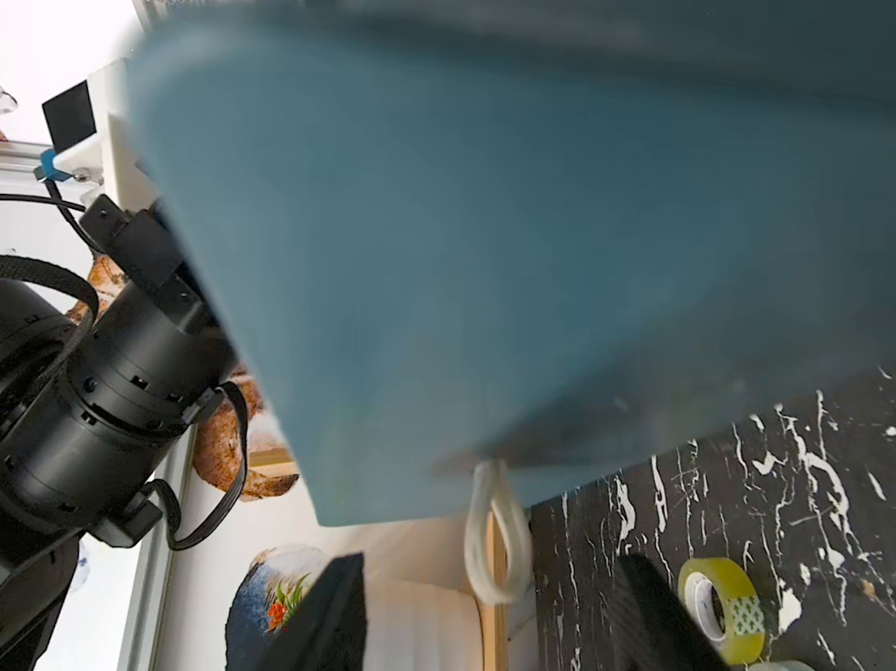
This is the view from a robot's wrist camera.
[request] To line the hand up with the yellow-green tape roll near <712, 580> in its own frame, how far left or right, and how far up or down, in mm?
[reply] 120 millimeters to the right / 180 millimeters down
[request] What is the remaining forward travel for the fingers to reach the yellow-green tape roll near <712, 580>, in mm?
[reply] 131 millimeters
